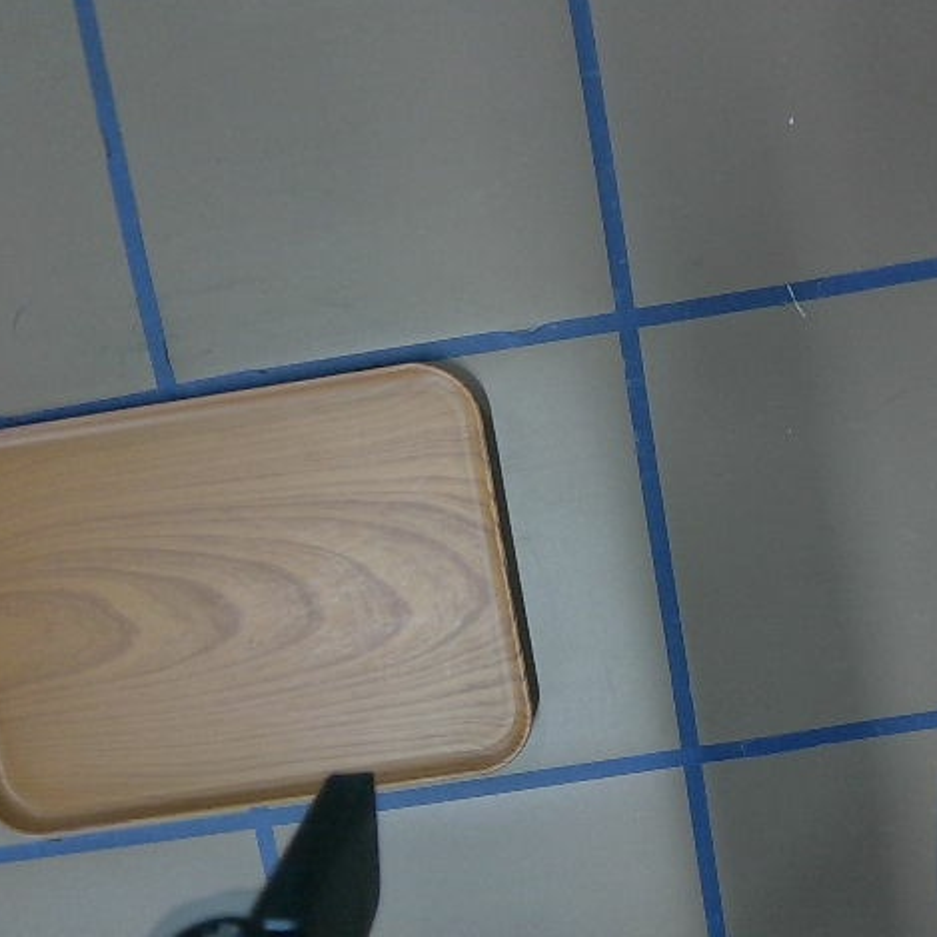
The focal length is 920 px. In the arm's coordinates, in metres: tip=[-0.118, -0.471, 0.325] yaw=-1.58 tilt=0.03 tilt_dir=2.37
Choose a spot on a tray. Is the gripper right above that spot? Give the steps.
Tray: at (212, 602)
Where the gripper would land: (617, 490)
Error right in the image ≈ -0.216 m
Error up in the image ≈ -0.059 m
Image right, in the arm's axes = (cos(yaw), sin(yaw)) = (cos(-1.58), sin(-1.58)) = (-0.009, -1.000)
Image up, in the arm's axes = (-sin(yaw), cos(yaw)) = (1.000, -0.009)
Move = error right × image right + error up × image up = -0.216 × (-0.009, -1.000) + (-0.059) × (1.000, -0.009) = (-0.057, 0.217) m
Goal = tip + move = (-0.118, -0.471) + (-0.057, 0.217) = (-0.175, -0.254) m
Length of the move = √((-0.057)² + 0.217²) = 0.224 m
Lined up (within 0.02 m)? 0.224 ≥ 0.02, so no
